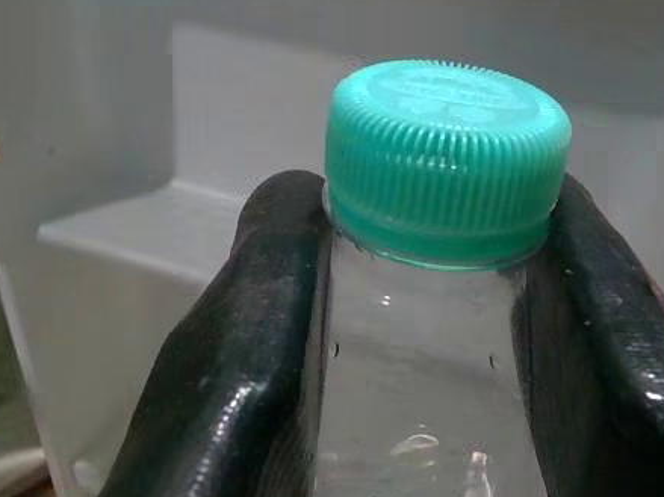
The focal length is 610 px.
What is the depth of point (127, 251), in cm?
32.0
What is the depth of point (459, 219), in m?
0.07
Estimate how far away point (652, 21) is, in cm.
22.9
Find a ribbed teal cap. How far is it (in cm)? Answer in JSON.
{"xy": [445, 160], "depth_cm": 6.7}
